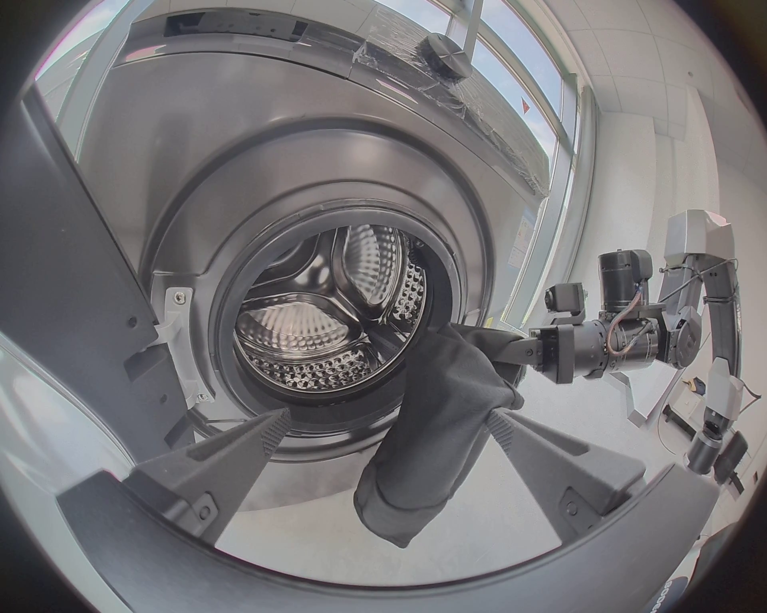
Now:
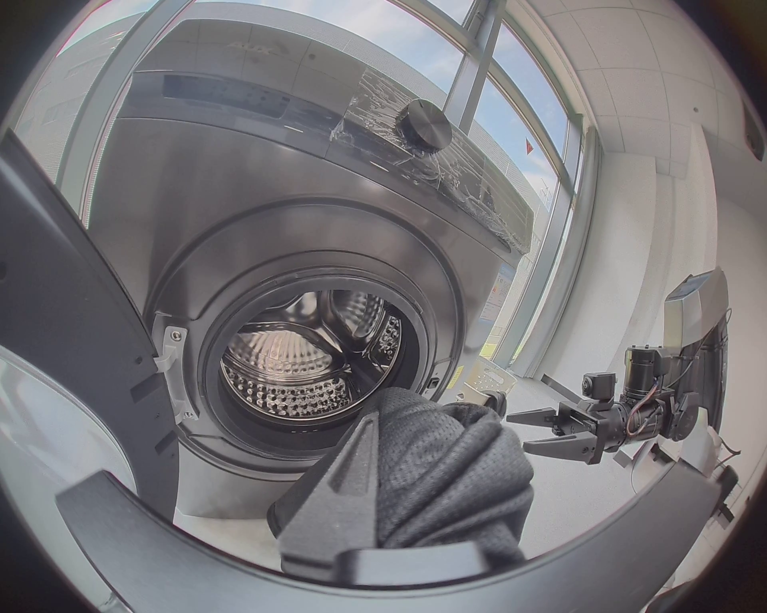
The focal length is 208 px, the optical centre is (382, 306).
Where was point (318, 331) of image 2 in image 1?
[332, 299]
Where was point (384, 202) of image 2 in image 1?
[409, 125]
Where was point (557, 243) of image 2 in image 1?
[561, 202]
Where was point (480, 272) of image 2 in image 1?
[506, 213]
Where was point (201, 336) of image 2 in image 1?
[210, 294]
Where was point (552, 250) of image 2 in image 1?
[557, 210]
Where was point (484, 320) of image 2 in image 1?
[511, 267]
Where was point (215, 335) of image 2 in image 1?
[226, 291]
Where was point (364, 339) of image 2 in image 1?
[380, 305]
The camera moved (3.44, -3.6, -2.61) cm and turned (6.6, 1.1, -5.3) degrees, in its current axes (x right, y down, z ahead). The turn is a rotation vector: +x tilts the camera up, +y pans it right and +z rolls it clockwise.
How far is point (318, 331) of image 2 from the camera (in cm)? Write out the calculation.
In image 1: (332, 299)
Lens distortion: small
Without the rotation = (332, 299) rotated by (-6.6, -1.1, 5.3) degrees = (327, 318)
Shift in y = 318 − 331 = -13 px
Pixels from centre = 318 − 306 = 12 px
Depth = (focal length × move down − pixels from centre × move ahead) ÷ shift = (208 × (-3.6) − 12 × (-2.61)) ÷ (-13) = (-748.8 − (-31.32)) ÷ (-13) = -717.48 ÷ (-13) = 55.2 cm
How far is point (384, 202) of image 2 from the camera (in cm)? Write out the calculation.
In image 1: (409, 125)
Lens distortion: too large to triangulate
Depth by eye ≈ 19.5 cm
